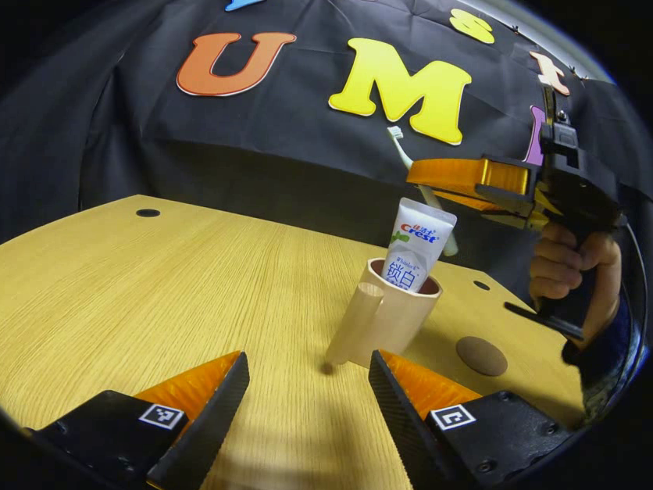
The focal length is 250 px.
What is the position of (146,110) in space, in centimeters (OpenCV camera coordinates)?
(-44.1, -39.5, 41.4)

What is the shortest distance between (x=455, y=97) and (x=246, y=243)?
62.3cm

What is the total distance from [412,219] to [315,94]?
46.9 cm

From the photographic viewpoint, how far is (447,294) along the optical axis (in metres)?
0.414

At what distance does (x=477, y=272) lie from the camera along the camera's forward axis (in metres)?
0.630

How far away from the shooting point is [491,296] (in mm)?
464

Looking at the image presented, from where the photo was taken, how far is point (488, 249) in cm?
60.8

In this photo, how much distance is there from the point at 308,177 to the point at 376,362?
46.2cm

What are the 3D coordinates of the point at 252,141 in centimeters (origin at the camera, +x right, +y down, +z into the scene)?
(-15.4, -25.5, 47.7)

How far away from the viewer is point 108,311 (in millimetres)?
153

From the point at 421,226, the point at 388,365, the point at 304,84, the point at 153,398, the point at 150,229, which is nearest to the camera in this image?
the point at 153,398

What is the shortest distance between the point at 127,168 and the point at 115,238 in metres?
0.355

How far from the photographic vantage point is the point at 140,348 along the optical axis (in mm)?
137

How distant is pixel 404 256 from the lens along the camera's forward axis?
0.550 feet

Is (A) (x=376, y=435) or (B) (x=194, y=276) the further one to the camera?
(B) (x=194, y=276)

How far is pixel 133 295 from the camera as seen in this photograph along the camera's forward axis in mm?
188

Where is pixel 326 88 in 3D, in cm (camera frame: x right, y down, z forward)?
(0.6, -39.3, 45.1)

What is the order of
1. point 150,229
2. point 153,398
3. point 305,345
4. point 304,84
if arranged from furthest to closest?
point 304,84, point 150,229, point 305,345, point 153,398

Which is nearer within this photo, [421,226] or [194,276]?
[421,226]

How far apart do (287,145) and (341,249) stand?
10.74 inches

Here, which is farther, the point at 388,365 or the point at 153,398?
the point at 388,365

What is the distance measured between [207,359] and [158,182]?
0.547m

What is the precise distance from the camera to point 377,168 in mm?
513
